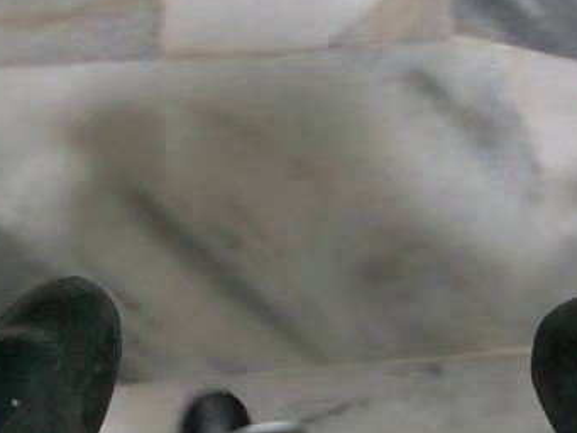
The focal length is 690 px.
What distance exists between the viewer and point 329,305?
645 millimetres

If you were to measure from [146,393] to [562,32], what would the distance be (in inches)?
21.70

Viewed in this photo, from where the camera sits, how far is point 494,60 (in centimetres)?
71.3

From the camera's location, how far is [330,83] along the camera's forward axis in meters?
0.69

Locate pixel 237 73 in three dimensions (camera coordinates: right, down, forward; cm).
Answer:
(-4.9, -14.0, 68.8)

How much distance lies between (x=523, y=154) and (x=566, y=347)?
2.095 feet

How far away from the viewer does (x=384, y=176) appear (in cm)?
67.7

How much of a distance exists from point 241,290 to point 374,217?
0.15 m

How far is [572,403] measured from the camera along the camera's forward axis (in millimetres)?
91

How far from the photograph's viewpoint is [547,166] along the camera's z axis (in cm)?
69.4

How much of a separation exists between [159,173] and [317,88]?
0.575 feet

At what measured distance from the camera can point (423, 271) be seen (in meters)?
0.66

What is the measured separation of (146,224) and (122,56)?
0.17m

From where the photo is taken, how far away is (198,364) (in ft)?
2.04

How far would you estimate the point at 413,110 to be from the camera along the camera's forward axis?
0.69m

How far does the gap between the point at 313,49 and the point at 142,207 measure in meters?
0.23

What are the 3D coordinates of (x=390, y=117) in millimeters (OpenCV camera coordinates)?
(101, -97, 690)

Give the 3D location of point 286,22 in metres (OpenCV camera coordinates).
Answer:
(-0.001, -0.193, 0.703)
